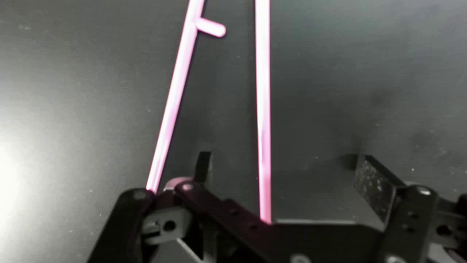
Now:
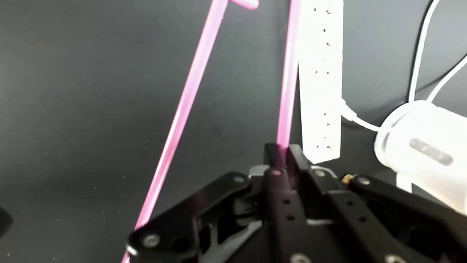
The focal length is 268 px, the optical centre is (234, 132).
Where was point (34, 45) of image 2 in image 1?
out of view
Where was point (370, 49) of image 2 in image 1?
out of view
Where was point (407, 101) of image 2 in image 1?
out of view
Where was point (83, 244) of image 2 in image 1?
out of view
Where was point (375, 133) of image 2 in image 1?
out of view
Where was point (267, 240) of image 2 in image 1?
on the gripper
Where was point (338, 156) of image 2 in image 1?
out of view
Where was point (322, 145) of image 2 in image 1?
out of view
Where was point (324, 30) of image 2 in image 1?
out of view
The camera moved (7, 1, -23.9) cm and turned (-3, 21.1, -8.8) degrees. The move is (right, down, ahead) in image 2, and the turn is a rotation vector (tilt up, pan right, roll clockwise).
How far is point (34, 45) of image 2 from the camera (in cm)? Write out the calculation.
Same point in image 1: out of view, so can't triangulate
Depth by eye ≈ 33.1 cm
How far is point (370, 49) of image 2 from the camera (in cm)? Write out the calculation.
Same point in image 1: out of view, so can't triangulate
Depth by eye ≈ 42.6 cm
